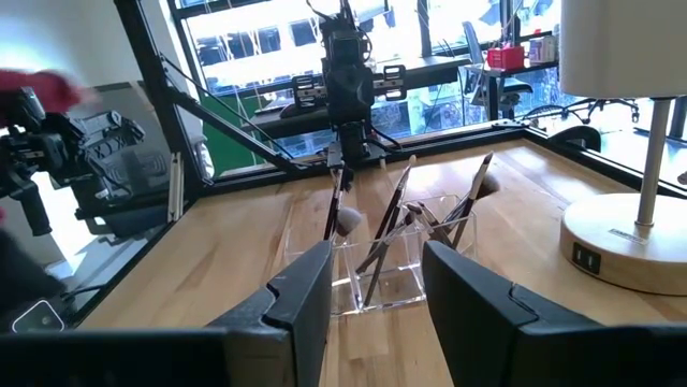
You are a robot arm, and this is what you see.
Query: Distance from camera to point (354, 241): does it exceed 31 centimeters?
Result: Yes.
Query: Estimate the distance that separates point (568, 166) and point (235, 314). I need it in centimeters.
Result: 63.9 centimeters.
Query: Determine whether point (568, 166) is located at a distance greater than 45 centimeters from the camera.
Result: Yes.
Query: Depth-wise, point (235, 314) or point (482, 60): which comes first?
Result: Point (235, 314).
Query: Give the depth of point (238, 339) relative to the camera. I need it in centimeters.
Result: 3.8 centimeters.
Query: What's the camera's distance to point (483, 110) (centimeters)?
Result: 300.3 centimeters.
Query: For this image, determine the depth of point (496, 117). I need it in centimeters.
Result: 285.4 centimeters.
